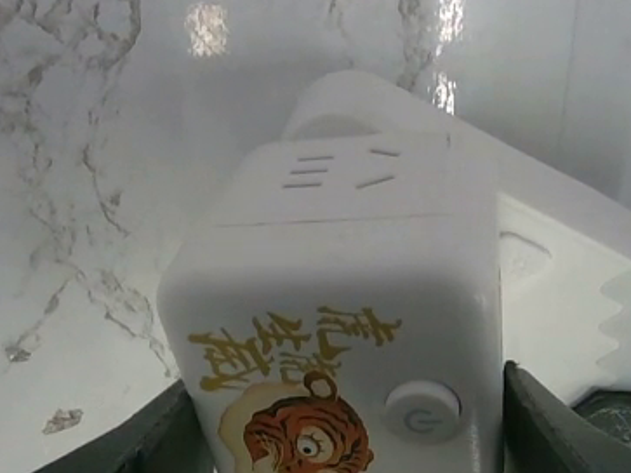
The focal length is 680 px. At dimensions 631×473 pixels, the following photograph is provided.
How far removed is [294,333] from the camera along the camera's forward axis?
0.352 ft

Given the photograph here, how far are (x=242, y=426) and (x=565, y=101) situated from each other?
159 millimetres

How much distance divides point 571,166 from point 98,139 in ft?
0.51

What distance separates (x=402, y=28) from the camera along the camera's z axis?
188 millimetres

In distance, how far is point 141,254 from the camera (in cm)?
18.2

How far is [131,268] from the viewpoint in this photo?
0.18 metres

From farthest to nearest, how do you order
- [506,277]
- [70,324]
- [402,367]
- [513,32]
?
[513,32] > [70,324] > [506,277] > [402,367]

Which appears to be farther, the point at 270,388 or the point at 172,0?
the point at 172,0

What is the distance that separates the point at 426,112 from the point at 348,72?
2.2cm

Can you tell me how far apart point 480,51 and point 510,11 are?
0.046 ft

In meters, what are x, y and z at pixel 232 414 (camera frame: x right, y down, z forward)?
(-0.014, 0.031, 0.118)

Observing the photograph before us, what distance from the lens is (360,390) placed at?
0.11 meters

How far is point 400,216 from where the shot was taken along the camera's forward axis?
11.2cm

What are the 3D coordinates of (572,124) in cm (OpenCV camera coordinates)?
(8.6, -3.7, 22.6)

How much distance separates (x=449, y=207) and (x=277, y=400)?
43mm

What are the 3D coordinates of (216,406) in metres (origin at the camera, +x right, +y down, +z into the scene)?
(-0.017, 0.029, 0.117)

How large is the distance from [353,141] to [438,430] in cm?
6.0

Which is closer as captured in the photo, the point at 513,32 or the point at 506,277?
the point at 506,277

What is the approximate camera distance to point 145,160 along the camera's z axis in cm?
17.3

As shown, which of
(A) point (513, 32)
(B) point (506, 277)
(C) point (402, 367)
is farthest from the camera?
(A) point (513, 32)

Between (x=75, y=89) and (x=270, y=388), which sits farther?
(x=75, y=89)

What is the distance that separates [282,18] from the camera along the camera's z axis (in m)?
0.17

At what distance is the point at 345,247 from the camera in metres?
0.11
